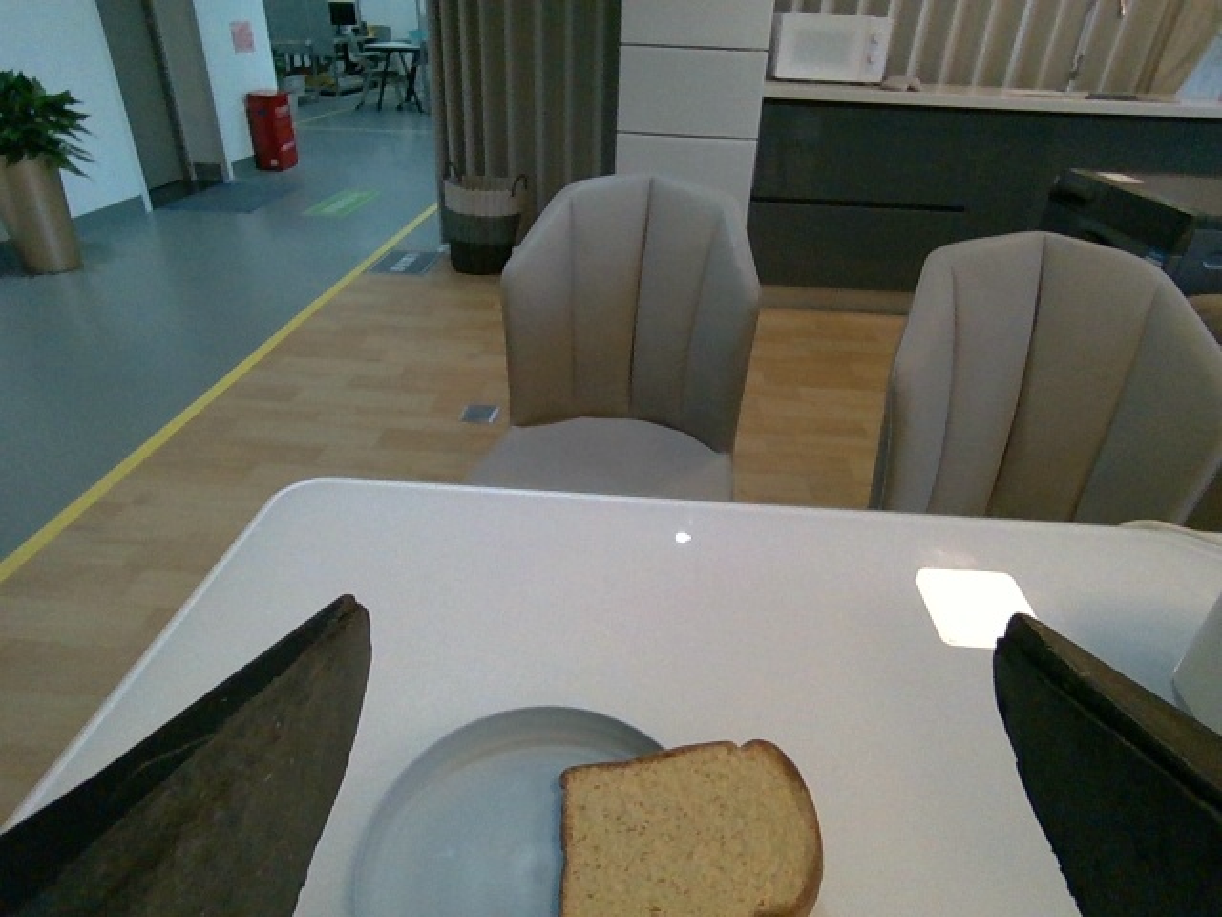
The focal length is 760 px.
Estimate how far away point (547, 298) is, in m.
1.211
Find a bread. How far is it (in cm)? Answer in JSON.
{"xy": [692, 833], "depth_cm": 41.5}
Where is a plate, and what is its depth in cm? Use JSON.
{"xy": [461, 822], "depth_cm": 45.7}
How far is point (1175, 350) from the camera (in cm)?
104.3
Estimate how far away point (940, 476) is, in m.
1.133
